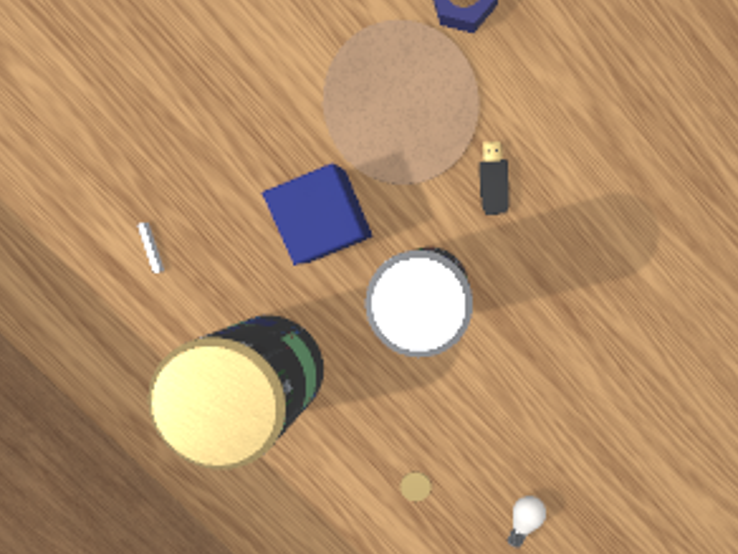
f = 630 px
The estimated depth of pixel (355, 537) from the camera is 18 inches.
The bulb at (526, 519) lies at roughly 16 inches from the camera.
In this image, the depth of the coaster at (400, 102) is roughly 17 inches.
In this image, the depth of the block at (317, 213) is roughly 16 inches.
The coin at (415, 486) appears at a camera distance of 18 inches.
The distance from the camera to pixel (686, 502) is 17 inches.
